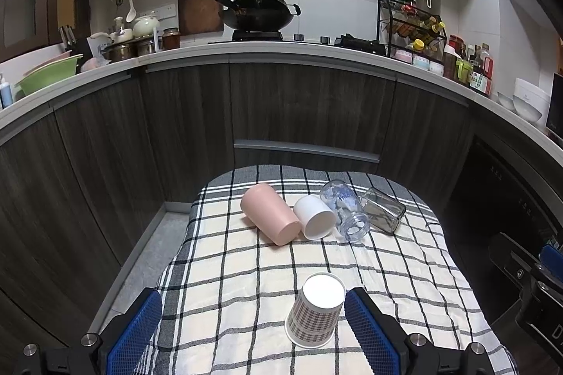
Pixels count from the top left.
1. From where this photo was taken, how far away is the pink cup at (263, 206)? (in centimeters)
41.7 centimeters.
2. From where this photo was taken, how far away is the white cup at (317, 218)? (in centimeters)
40.8 centimeters.
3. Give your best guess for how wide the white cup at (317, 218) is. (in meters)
0.056 meters.
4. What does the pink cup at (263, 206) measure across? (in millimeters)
66 millimeters.
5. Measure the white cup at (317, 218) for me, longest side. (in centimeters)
8.4 centimeters.
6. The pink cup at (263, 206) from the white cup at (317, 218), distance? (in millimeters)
97 millimeters.
